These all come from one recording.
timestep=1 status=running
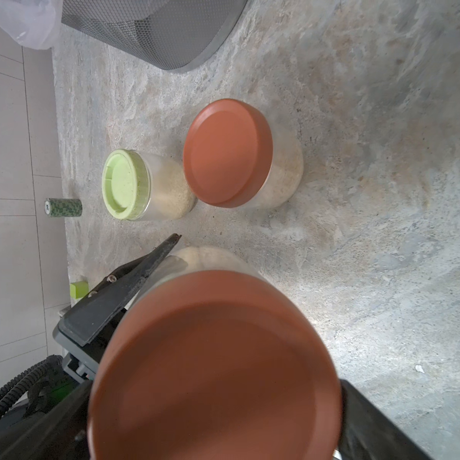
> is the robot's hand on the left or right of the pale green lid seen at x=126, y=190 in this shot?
right
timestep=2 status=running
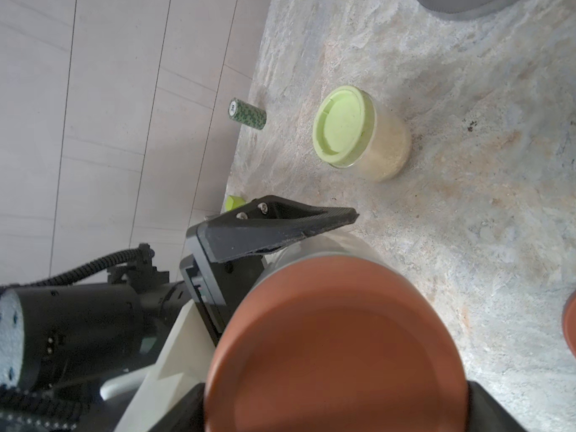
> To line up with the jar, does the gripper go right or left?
right
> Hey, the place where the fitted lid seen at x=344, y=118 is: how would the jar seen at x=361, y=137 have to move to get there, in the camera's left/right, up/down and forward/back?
left 0.017 m; up 0.025 m; forward 0.016 m
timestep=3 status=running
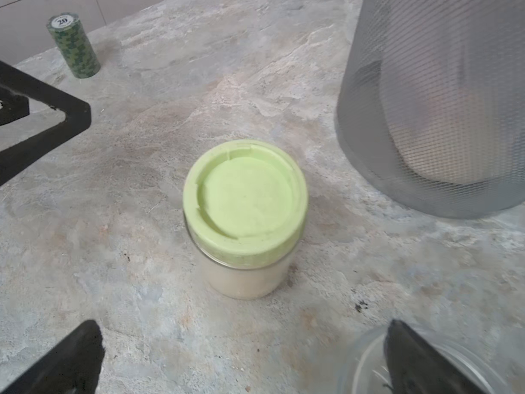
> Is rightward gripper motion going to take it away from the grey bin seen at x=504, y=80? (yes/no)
no
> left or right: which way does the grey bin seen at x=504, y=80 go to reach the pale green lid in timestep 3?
left
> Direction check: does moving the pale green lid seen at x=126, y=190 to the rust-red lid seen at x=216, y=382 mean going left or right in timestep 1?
right
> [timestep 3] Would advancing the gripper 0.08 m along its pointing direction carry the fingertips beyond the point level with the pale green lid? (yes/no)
no
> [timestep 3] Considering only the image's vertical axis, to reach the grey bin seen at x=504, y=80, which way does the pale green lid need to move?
up
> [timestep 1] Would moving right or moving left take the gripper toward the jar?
right
